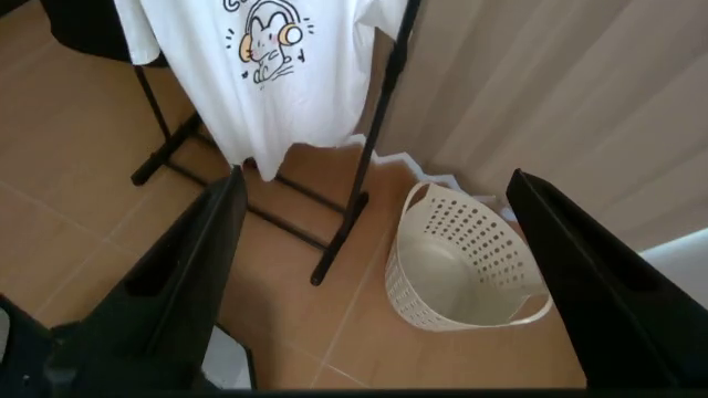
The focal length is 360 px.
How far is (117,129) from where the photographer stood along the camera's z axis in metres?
1.283

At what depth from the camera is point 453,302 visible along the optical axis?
1.116m

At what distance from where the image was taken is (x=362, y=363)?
1.000 metres

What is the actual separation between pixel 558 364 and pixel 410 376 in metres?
0.460

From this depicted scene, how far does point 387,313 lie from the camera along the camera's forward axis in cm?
107.8

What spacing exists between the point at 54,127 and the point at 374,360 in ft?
4.398

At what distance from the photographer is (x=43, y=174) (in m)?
1.164

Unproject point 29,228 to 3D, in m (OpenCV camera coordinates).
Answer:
(-0.988, 0.095, 1.078)

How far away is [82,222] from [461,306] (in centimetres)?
121.8

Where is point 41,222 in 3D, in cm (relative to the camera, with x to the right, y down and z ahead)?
(-96.1, 7.9, 109.0)

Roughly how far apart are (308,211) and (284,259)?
0.617 feet

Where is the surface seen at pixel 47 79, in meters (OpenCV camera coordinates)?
(-1.150, -0.445, 1.329)

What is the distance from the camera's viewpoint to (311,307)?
3.464ft

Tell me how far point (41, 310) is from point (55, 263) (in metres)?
0.135

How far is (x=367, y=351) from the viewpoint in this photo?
1.017 m

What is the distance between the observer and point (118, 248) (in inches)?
43.14

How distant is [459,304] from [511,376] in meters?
0.243

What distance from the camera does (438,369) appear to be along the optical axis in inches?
40.12
